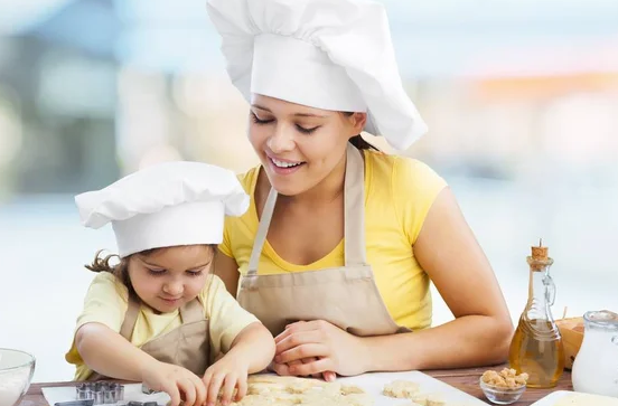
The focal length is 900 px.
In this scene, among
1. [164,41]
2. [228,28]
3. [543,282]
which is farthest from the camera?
[164,41]

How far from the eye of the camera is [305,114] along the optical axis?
184cm

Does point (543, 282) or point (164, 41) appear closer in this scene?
point (543, 282)

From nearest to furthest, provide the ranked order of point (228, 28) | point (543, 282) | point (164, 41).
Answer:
point (543, 282), point (228, 28), point (164, 41)

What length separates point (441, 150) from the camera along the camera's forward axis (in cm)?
458

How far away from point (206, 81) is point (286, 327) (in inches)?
101

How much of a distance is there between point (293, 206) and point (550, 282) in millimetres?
637

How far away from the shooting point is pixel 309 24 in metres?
1.80

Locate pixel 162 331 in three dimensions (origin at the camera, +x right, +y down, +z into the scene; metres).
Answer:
(-0.29, 0.25, 1.78)

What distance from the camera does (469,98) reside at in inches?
187

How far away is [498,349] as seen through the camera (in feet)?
6.16

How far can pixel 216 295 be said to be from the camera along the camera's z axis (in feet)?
6.07

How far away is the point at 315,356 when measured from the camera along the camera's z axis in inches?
68.0

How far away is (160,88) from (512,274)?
2.15 meters

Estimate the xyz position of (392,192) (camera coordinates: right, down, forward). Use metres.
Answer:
(0.18, -0.02, 2.00)

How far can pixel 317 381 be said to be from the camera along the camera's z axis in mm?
1683

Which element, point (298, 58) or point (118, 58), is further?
point (118, 58)

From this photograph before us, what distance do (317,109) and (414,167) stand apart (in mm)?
311

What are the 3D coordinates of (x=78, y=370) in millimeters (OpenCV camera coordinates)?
(-450, 329, 1763)

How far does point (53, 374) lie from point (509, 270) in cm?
245

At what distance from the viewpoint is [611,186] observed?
16.6 feet

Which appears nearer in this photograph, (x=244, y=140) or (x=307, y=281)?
(x=307, y=281)

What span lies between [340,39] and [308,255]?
487 millimetres
